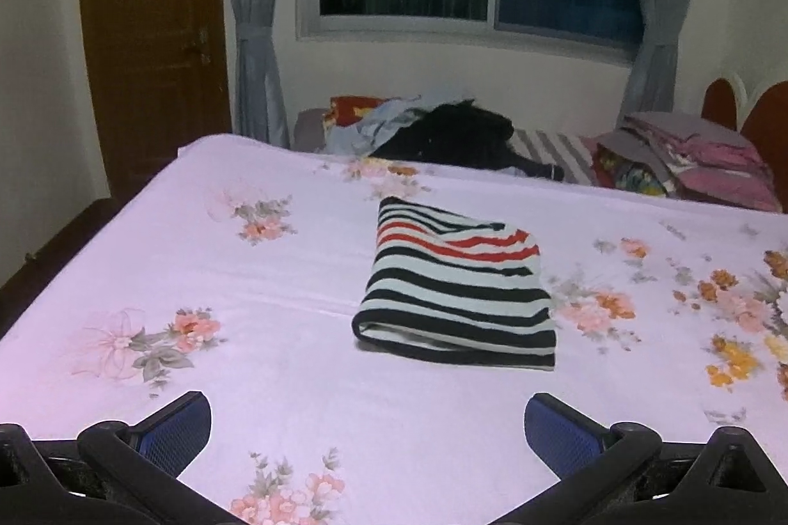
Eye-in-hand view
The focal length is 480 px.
check: width of the striped knit garment near (453, 291) < 11 centimeters? Write 1 for yes and 0 for no. 0
depth of the pale pink floral bedspread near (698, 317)
I need it in centimeters. Just the number. 55.6
